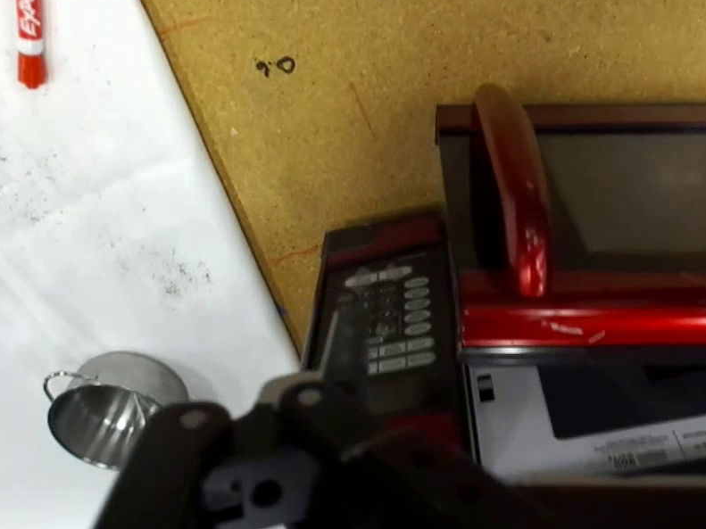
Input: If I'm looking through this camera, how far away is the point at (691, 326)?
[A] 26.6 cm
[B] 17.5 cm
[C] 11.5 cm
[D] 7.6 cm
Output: [A]
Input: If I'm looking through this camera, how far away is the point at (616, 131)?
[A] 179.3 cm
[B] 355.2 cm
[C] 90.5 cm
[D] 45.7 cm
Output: [D]
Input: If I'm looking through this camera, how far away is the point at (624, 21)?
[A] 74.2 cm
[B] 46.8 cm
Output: [B]
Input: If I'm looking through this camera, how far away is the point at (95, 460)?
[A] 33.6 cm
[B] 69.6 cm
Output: [B]
